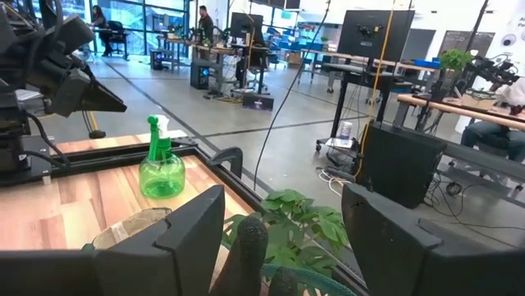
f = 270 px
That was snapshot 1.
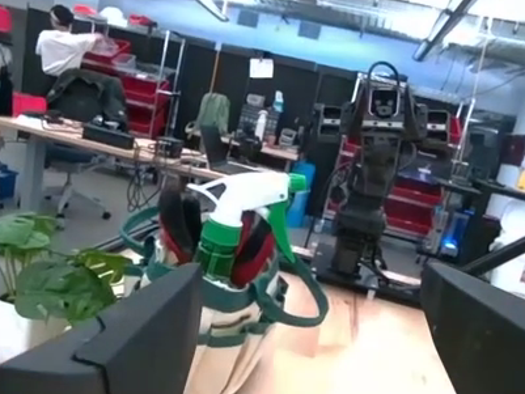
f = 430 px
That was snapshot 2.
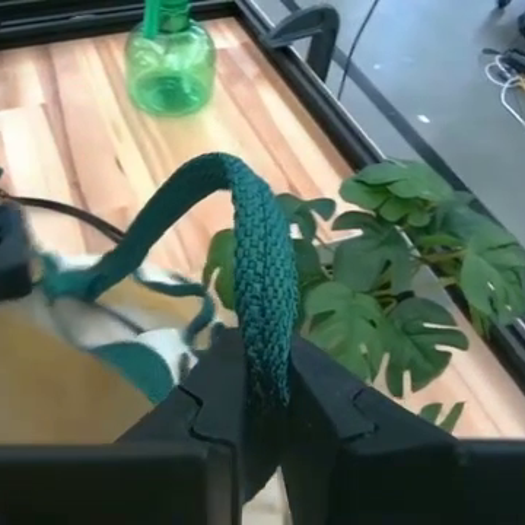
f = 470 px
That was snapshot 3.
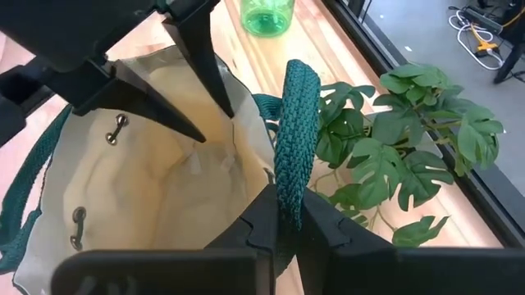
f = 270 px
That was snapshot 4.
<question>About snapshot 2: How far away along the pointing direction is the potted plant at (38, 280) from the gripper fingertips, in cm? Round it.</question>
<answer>20</answer>
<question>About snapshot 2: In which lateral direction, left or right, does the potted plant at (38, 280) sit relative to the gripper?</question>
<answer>left</answer>
